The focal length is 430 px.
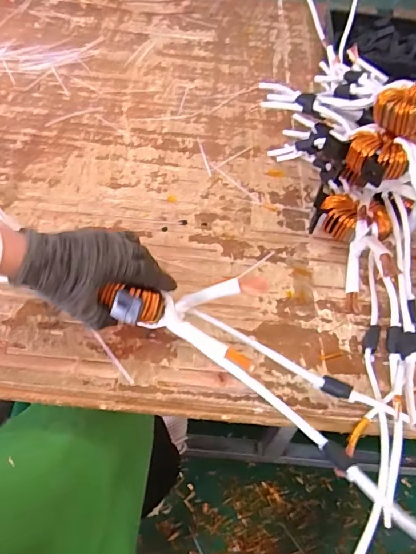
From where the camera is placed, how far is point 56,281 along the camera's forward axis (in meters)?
0.38

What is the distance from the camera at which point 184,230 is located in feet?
2.00

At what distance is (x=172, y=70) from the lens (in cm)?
92.5

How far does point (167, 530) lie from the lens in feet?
3.16

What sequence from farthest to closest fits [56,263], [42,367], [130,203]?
1. [130,203]
2. [42,367]
3. [56,263]

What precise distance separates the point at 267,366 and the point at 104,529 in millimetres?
296

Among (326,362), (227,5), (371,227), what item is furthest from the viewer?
(227,5)

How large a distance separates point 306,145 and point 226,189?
0.13m

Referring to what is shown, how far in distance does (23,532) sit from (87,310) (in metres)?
0.26

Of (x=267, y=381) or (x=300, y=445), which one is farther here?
(x=300, y=445)

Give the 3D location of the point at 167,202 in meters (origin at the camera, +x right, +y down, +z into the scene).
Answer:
(-0.061, -0.108, 0.646)

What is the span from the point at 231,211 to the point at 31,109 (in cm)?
41.6

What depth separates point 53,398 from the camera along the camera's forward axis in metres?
0.43

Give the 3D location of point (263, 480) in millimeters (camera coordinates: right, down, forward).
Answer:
(143, 523, 1062)

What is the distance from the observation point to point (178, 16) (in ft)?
3.62

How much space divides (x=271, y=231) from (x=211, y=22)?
72.9cm

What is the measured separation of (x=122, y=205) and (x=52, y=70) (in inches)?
16.67

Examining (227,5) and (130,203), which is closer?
(130,203)

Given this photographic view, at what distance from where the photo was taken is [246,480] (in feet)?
3.48

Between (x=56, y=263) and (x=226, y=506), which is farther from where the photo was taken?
(x=226, y=506)

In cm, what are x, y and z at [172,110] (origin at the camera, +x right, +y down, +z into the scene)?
(-6.6, -30.1, 82.0)

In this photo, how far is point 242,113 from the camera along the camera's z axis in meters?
0.83

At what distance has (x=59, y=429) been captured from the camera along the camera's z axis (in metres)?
0.47
